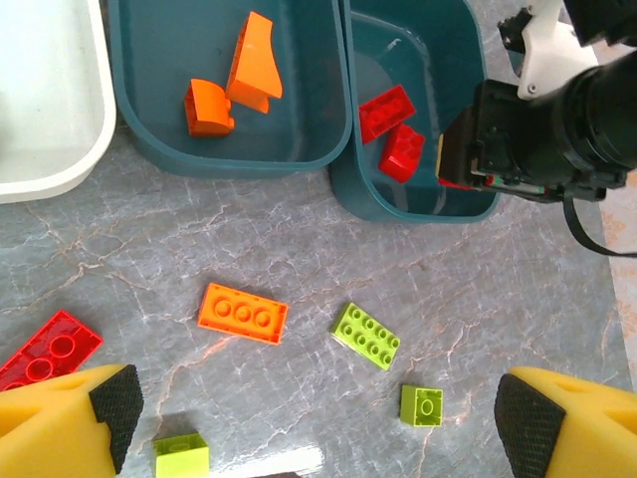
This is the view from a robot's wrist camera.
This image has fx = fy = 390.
Pushing the small lime brick near column 422, row 405 to the flat red brick near column 48, row 349 moves it, in depth from the camera, closer
to line up with the gripper, the small lime brick near column 422, row 405 should go in the frame to the left.
Vertical direction in the photo, the orange brick near column 243, row 313 to the small lime brick near column 422, row 405: down.
In this photo, the way the orange brick near column 243, row 313 must go, left or right, to reach the small lime brick near column 422, row 405 is right.
Horizontal move in the image needed to bring the flat red brick near column 48, row 349 to the small lime brick near column 422, row 405: right.
